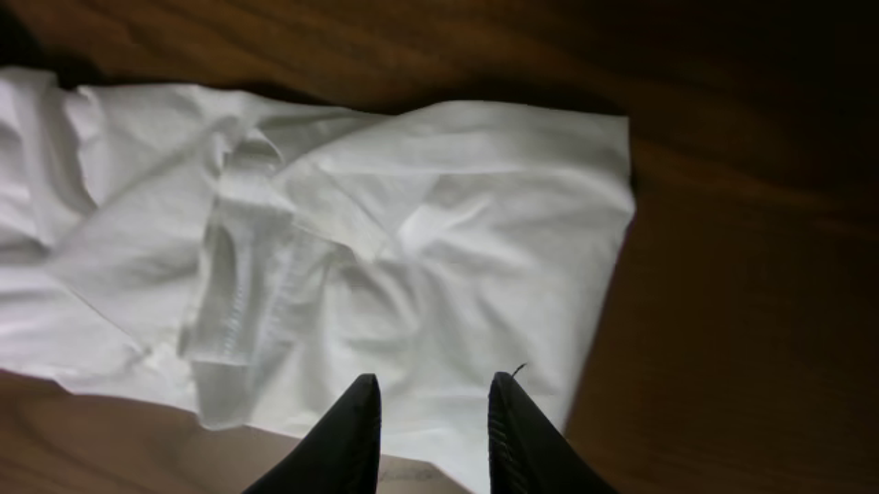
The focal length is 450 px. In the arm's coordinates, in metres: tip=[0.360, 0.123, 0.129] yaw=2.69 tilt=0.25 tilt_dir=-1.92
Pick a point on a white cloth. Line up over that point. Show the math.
White cloth: pixel (339, 240)
Spot straight below the gripper: (444, 264)
Gap right in the image ~ -0.054 m
Gap up in the image ~ 0.012 m
Image right, in the arm's axes = (cos(yaw), sin(yaw)) = (cos(2.69), sin(2.69)) = (-0.900, 0.436)
Image up, in the arm's axes = (-sin(yaw), cos(yaw)) = (-0.436, -0.900)
Move = gap right * image right + gap up * image up = -0.054 * (-0.900, 0.436) + 0.012 * (-0.436, -0.900) = (0.043, -0.034) m
Goal = tip + move = (0.360, 0.123) + (0.043, -0.034) = (0.403, 0.089) m
Distance to move = sqrt(0.043**2 + (-0.034)**2) = 0.055 m
Lined up to begin with (within 0.02 m)? 0.055 >= 0.02, so no
